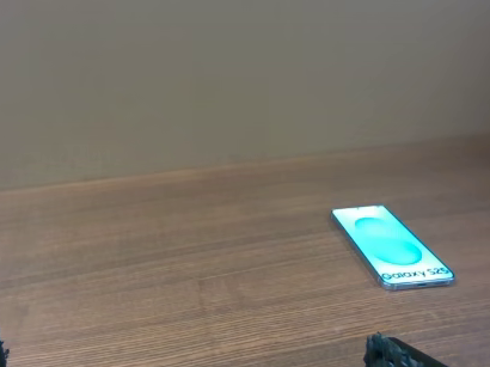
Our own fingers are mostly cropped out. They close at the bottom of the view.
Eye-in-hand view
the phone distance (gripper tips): 35.1 centimetres.
